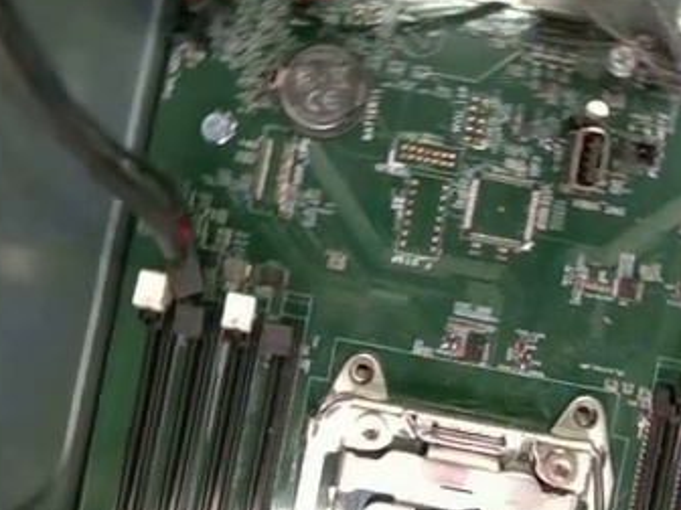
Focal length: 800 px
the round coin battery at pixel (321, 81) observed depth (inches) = 7.5
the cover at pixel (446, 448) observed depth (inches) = 7.6
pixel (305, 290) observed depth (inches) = 7.9
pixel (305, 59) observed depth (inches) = 7.6
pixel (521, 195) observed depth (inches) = 7.6
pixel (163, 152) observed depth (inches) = 8.0
